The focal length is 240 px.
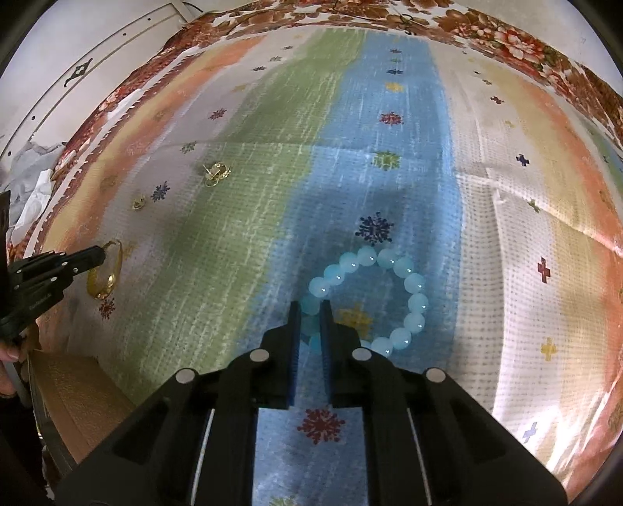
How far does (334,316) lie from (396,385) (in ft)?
0.224

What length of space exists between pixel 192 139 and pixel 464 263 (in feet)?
0.905

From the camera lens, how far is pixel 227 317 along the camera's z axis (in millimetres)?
135

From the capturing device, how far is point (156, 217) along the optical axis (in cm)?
17.8

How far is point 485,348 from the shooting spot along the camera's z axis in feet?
0.328

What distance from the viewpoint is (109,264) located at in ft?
0.543

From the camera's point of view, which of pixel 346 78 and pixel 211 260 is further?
pixel 346 78

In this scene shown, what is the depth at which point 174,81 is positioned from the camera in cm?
34.3

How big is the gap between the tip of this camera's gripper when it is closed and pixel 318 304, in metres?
0.009

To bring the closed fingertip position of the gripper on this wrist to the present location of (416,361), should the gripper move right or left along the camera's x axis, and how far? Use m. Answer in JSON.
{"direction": "right", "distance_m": 0.054}

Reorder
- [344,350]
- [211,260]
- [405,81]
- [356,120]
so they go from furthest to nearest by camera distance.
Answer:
[405,81] > [356,120] > [211,260] > [344,350]

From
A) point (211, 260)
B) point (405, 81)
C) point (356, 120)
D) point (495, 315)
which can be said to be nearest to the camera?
point (495, 315)

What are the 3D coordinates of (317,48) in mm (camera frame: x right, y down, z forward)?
(10, -340, 291)

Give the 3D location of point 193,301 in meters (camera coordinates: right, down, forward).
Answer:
(-0.078, 0.033, 0.143)

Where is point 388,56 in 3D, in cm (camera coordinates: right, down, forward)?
(11.6, -29.5, 25.7)

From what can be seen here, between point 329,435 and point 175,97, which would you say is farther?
point 175,97

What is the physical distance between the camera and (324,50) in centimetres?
28.5

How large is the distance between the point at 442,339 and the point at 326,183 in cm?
12.6

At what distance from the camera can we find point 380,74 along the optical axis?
0.228 m

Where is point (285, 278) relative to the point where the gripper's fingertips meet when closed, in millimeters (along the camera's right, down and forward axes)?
(-17, -21, 11)

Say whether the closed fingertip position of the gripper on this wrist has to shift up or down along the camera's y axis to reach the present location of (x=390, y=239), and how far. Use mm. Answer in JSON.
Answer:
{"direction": "up", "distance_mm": 44}

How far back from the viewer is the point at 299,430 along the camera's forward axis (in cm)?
9.9

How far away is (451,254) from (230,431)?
143mm

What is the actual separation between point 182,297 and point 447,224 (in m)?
0.184

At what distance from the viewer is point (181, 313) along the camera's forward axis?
0.140 m

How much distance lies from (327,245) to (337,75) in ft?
0.761

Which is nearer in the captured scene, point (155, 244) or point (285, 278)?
point (285, 278)
